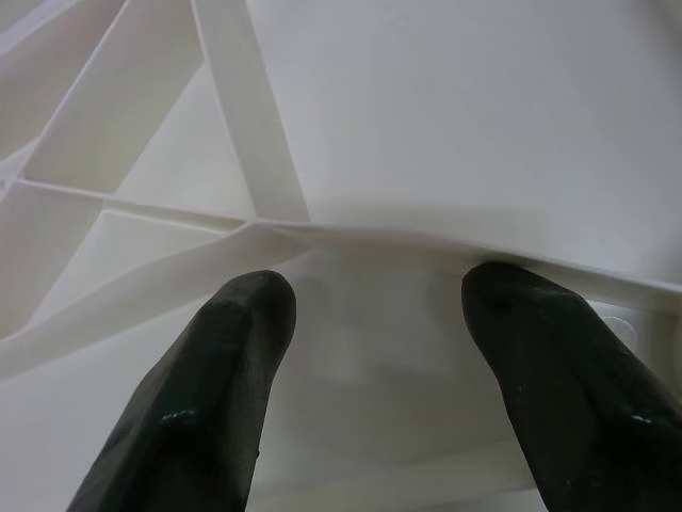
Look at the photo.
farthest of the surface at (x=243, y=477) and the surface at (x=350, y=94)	the surface at (x=350, y=94)
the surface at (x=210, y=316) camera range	7.1cm
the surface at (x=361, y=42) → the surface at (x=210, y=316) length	11.1cm
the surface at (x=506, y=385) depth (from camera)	8.2cm
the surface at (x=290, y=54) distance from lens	15.1cm
